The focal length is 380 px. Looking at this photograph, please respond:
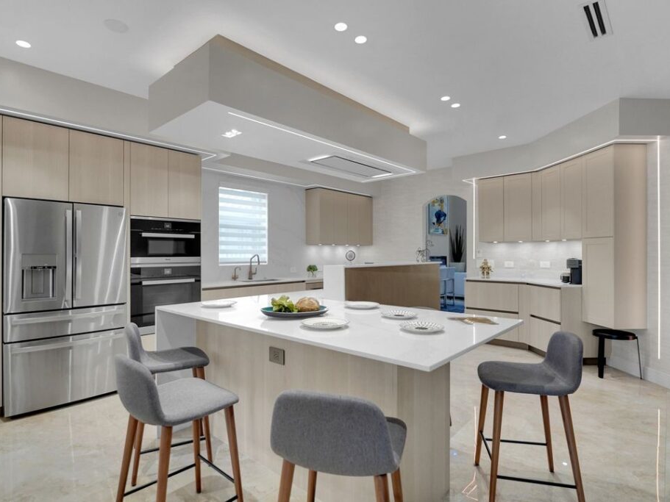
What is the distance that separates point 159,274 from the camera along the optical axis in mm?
3781

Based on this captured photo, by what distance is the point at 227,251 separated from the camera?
17.2 ft

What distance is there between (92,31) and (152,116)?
59cm

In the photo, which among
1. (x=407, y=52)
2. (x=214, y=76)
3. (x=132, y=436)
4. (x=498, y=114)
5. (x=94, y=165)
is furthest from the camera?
(x=498, y=114)

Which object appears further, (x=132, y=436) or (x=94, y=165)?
(x=94, y=165)

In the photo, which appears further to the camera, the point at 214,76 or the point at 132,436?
the point at 214,76

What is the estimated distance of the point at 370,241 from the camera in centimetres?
725

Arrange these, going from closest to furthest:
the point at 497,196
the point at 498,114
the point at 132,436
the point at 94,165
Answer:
the point at 132,436 → the point at 94,165 → the point at 498,114 → the point at 497,196

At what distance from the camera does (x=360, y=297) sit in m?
3.73

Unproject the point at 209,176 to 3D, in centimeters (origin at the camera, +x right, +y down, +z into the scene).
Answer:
(-167, -99, 496)

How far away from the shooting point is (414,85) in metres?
3.28

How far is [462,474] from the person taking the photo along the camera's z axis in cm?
223

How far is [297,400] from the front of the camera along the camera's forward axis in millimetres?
1149

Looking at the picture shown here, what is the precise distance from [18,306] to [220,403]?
2.39 metres

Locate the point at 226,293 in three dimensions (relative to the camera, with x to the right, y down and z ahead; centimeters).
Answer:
(-128, 50, 441)

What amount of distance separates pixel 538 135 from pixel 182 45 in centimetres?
424

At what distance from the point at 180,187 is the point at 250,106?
189cm

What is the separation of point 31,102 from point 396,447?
352cm

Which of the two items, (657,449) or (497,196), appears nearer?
(657,449)

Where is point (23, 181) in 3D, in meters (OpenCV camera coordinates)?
(-2.51, -0.56, 2.98)

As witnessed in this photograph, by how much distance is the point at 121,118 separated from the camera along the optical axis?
3.33 metres

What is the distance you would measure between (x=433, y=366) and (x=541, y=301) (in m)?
4.16

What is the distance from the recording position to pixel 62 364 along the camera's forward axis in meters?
3.14
